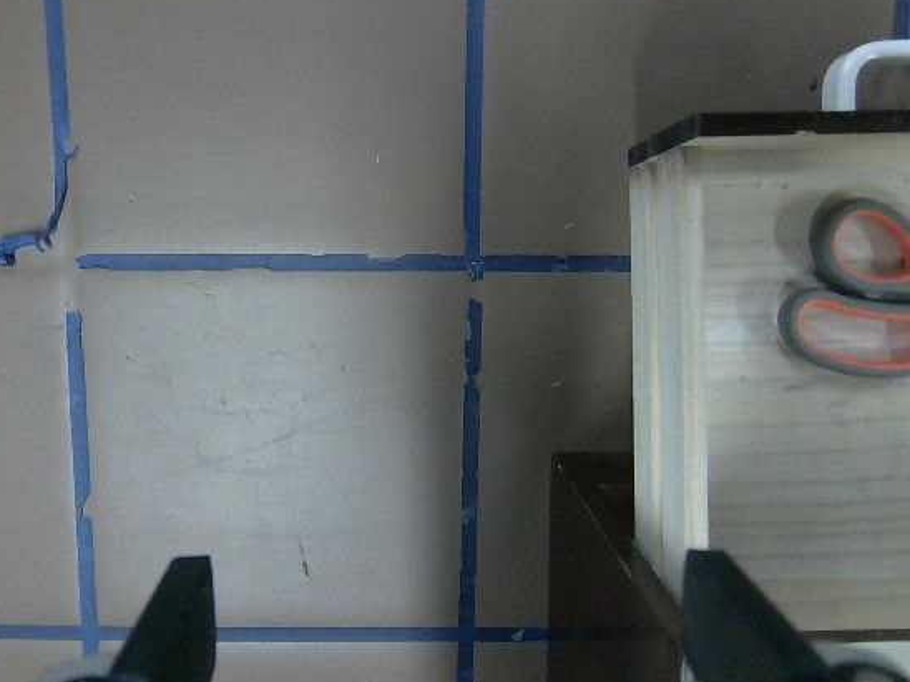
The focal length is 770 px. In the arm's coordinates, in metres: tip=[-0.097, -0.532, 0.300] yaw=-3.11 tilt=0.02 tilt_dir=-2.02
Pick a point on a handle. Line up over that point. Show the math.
Handle: pixel (841, 78)
Going straight down, the gripper lands at: (403, 345)
Offset right in the image ~ 0.176 m
Offset up in the image ~ 0.129 m
Image right, in the arm's axes = (cos(yaw), sin(yaw)) = (cos(-3.11), sin(-3.11)) = (-1.000, -0.032)
Image up, in the arm's axes = (-sin(yaw), cos(yaw)) = (0.032, -1.000)
Move = offset right * image right + offset up * image up = 0.176 * (-1.000, -0.032) + 0.129 * (0.032, -1.000) = (-0.172, -0.135) m
Goal = tip + move = (-0.097, -0.532) + (-0.172, -0.135) = (-0.269, -0.667) m
Length of the move = sqrt((-0.172)**2 + (-0.135)**2) = 0.219 m
Lined up before moving (within 0.02 m)? 0.219 >= 0.02, so no
